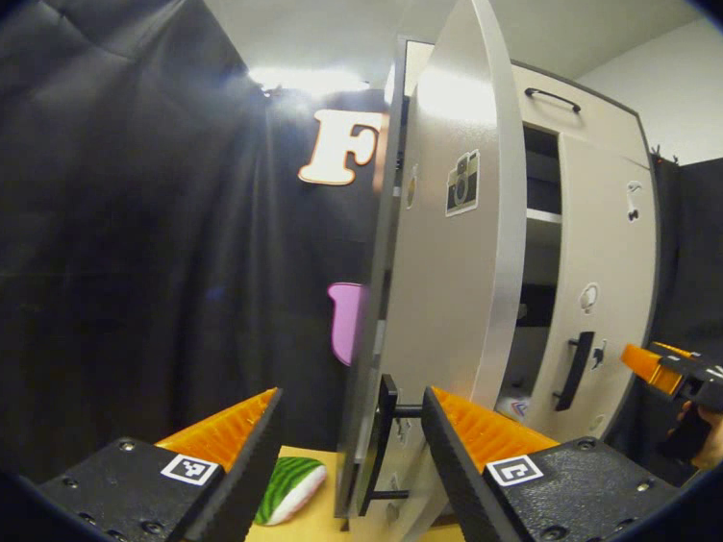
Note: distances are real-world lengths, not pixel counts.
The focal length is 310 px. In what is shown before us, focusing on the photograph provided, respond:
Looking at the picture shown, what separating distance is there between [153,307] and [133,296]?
6.3cm

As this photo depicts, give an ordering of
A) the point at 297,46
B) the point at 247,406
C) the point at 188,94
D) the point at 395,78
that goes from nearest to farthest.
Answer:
the point at 247,406 → the point at 395,78 → the point at 188,94 → the point at 297,46

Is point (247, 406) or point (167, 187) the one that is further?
point (167, 187)

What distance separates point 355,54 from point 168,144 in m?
1.281

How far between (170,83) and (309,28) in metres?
1.358

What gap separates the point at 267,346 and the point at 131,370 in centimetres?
39.4

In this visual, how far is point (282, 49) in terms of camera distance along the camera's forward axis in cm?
120.1

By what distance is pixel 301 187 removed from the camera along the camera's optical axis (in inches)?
32.06

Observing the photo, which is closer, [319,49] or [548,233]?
[548,233]

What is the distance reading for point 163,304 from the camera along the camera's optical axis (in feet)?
1.722

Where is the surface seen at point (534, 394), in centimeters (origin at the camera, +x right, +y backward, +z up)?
(24.7, -35.9, -20.5)

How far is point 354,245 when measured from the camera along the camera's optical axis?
0.810 m

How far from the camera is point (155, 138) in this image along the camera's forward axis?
0.417 metres

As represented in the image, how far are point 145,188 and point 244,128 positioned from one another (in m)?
0.472

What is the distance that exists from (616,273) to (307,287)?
70.1 cm

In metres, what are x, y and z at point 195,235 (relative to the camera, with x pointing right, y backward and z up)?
(-0.380, -0.627, 0.087)

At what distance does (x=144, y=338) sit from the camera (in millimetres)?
463

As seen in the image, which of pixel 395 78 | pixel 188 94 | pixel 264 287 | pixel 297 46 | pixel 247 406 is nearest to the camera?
pixel 247 406

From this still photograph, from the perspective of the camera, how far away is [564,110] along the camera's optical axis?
342 millimetres

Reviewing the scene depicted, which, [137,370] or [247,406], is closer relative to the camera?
[247,406]

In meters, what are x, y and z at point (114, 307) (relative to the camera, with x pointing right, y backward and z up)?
(-0.408, -0.387, -0.076)

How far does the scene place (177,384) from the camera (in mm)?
555

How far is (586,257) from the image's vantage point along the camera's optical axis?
0.351 m
